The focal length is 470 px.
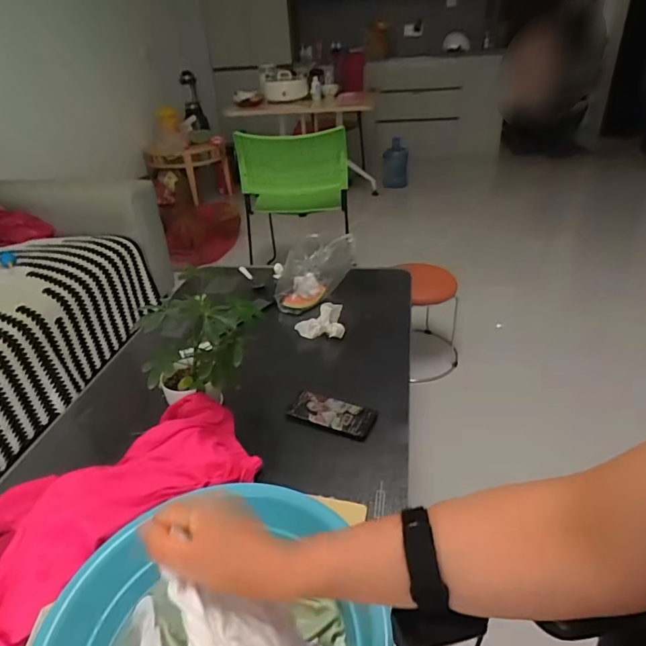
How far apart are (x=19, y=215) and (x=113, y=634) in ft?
5.760

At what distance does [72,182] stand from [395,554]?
175.4cm

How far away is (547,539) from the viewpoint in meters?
0.318

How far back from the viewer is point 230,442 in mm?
816

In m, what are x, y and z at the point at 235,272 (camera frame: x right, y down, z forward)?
(-0.271, -0.154, 1.436)

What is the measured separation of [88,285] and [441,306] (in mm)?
1302

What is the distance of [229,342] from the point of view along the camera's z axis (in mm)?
820

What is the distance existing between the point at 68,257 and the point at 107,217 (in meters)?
0.254

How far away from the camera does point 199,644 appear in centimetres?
31.6

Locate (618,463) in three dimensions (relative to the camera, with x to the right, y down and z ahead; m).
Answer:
(0.191, 0.091, 0.302)

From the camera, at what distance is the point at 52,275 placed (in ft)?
5.001

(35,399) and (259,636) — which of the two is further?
(35,399)

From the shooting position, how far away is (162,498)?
0.657m

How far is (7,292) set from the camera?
1.401 m

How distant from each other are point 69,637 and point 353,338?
817 millimetres

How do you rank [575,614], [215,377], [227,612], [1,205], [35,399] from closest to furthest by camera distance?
[575,614]
[227,612]
[215,377]
[35,399]
[1,205]

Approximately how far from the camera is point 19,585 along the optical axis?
58.0 centimetres

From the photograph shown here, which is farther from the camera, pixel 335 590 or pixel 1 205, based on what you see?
pixel 1 205

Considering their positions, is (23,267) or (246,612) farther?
(23,267)

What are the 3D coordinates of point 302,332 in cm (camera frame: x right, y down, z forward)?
(-5.0, 2.4, 114.2)

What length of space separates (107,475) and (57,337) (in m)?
0.949

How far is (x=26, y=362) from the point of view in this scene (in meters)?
1.356

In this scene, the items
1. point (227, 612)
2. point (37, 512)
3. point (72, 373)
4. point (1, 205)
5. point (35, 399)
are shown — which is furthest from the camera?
point (1, 205)
